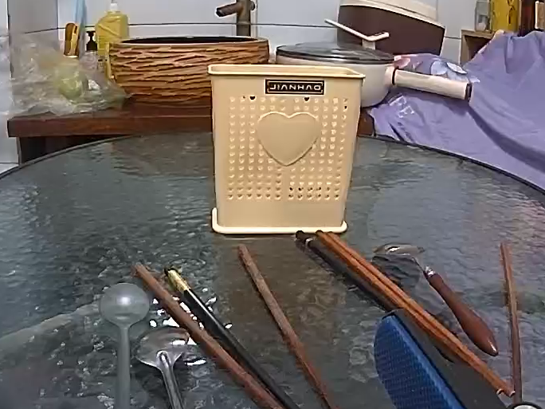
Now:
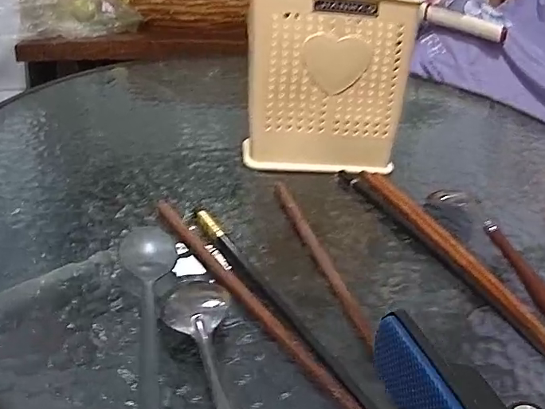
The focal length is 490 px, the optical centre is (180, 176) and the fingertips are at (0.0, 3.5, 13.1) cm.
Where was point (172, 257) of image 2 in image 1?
[145, 309]
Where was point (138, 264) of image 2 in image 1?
[115, 314]
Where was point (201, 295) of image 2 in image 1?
[168, 336]
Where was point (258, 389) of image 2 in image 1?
out of view
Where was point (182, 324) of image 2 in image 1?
[151, 359]
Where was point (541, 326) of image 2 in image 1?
[473, 355]
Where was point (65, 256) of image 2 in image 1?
[55, 309]
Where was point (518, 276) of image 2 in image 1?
[453, 313]
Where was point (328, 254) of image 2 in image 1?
[280, 304]
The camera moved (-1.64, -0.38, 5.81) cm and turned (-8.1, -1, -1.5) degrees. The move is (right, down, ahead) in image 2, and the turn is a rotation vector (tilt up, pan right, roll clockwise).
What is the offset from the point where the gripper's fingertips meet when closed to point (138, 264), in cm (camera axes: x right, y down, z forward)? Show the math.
In image 1: (115, 314)
Lens distortion: too large to triangulate
Depth by eye: about 28.9 cm
Right of the camera = (x - centre x) * depth / focal length = (138 - 180) * 28.9 / 490 = -2.5 cm
Down from the camera = (y - centre y) * depth / focal length = (264 - 176) * 28.9 / 490 = 5.2 cm
Offset = (right, down, depth) - fingertips = (-2.5, 5.2, 28.9) - (0.0, 3.5, 13.1) = (-2.5, 1.7, 15.8) cm
Would closing now pinch that exact spot? no
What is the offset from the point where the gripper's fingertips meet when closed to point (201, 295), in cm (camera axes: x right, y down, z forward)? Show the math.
In image 1: (168, 336)
Lens distortion: too large to triangulate
Depth by eye: about 26.2 cm
Right of the camera: about 1.2 cm
Down from the camera: about 6.5 cm
Offset = (right, down, depth) - fingertips = (1.2, 6.5, 26.2) - (0.0, 3.5, 13.1) = (1.2, 3.0, 13.1) cm
Would closing now pinch that exact spot? no
